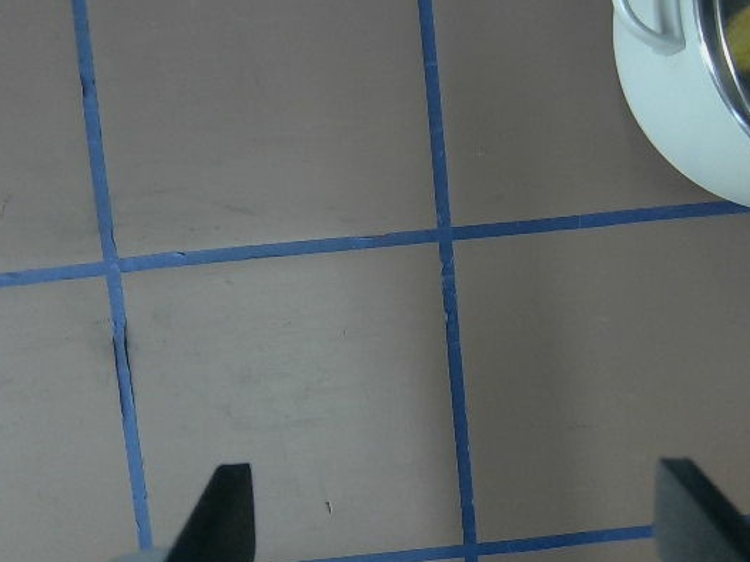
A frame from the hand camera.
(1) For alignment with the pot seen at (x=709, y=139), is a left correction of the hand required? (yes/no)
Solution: no
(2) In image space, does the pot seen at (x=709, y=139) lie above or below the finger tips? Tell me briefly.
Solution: The pot seen at (x=709, y=139) appears above the finger tips in the frame.
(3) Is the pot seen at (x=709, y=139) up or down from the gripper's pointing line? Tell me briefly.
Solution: Move up.
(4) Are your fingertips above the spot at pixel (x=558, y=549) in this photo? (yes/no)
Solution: Yes.
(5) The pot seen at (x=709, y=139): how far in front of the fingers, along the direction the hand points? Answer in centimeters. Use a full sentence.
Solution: The fingertips would draw level with the pot seen at (x=709, y=139) after a forward move of 22.2 cm.
